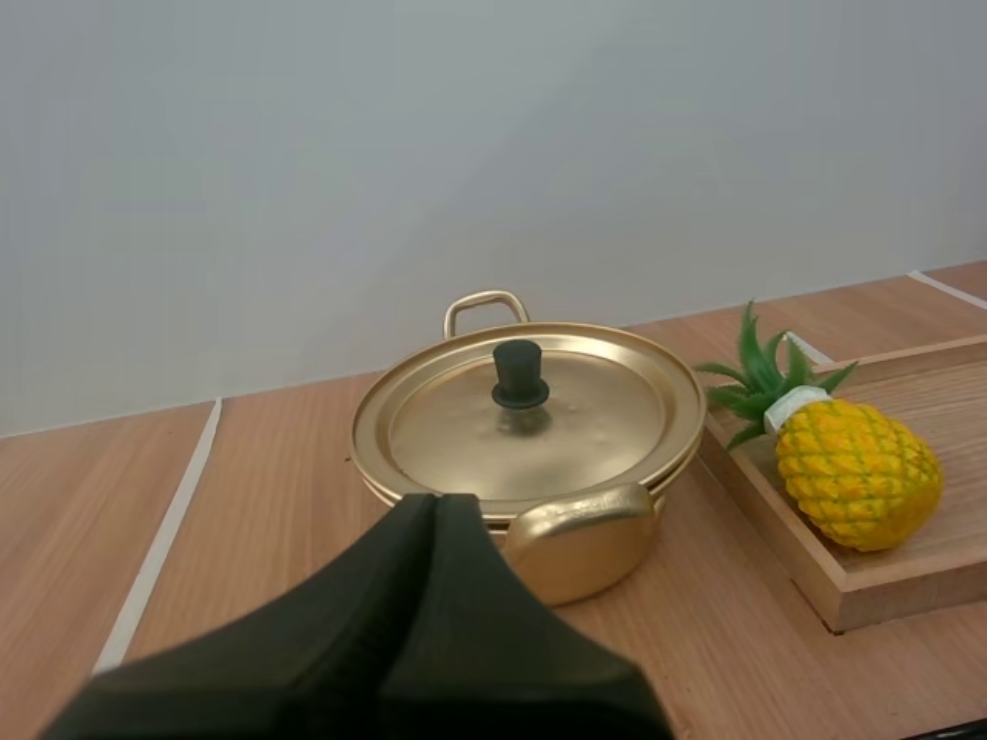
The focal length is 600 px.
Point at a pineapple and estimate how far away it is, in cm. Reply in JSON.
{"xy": [861, 477], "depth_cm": 24.4}
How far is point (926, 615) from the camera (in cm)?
25.0
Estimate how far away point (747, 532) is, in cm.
30.0
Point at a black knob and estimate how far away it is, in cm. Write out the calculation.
Position in the image: (518, 389)
Edges: (520, 339), (520, 409)
Apparent size = 409 - 339 = 70 px
Physical size ≈ 3.3 cm
Depth = focal length × physical size / apparent size = 600 × 3.3 / 70 = 28.3 cm
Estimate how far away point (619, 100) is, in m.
0.43
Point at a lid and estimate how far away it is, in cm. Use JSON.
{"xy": [571, 409], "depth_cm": 28.4}
